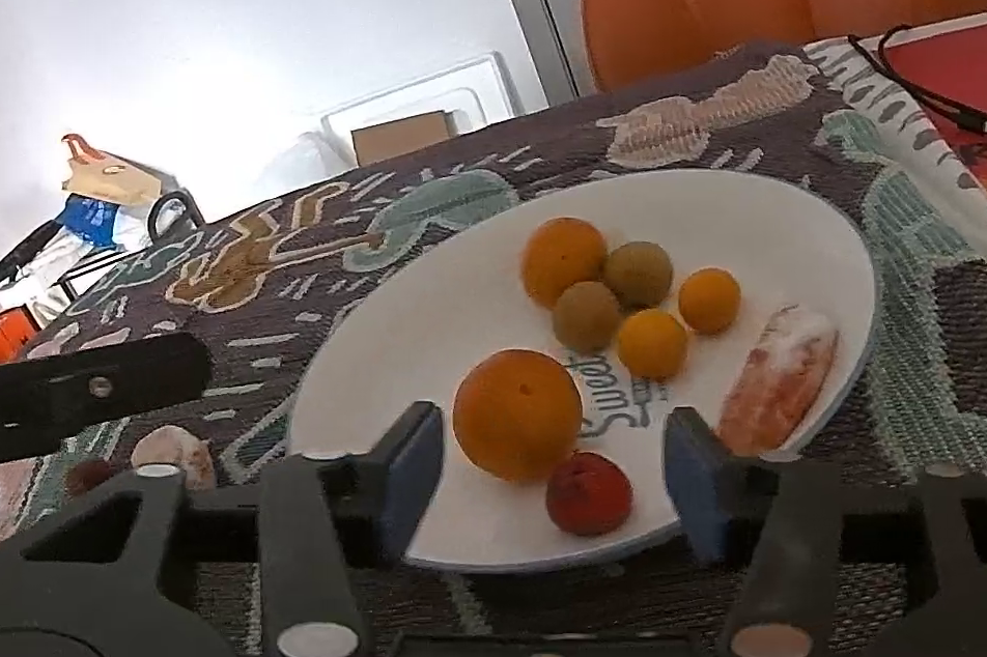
<question>If rows were numbered upward starting from the bottom edge, which of the small orange @ 516,413 or the smaller orange @ 707,302 would be in a lower-numbered row?</question>
<answer>The small orange</answer>
<question>With a barrier placed midway between the smaller orange @ 707,302 and the small orange @ 516,413, which side of it in the image, left or right, would the arm reach to grab the small orange @ 516,413?</question>
<answer>Left</answer>
<question>Split the photo with one vertical cut so the small orange @ 516,413 and the smaller orange @ 707,302 land in different parts: is the smaller orange @ 707,302 in the left or right part?</question>
<answer>Right</answer>
